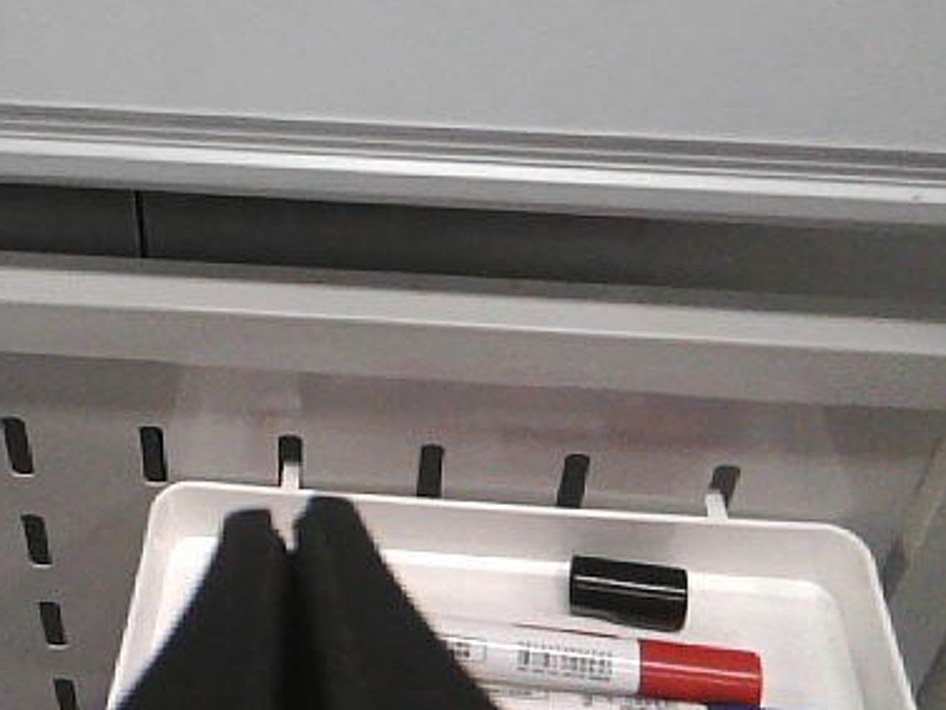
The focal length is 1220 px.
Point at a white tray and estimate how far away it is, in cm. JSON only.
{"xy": [488, 515], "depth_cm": 35.8}
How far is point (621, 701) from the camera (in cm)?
32.2
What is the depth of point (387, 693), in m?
0.080
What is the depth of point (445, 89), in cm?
27.0
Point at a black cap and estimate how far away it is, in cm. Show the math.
Position in the image: (631, 588)
Opposite edges: (570, 588), (685, 600)
Apparent span = √((685 − 570)² + (600 − 588)²) = 116 px
True span ≈ 3.1 cm
Depth = focal length × true span ÷ apparent span = 1220 × 3.1 ÷ 116 = 32.6 cm
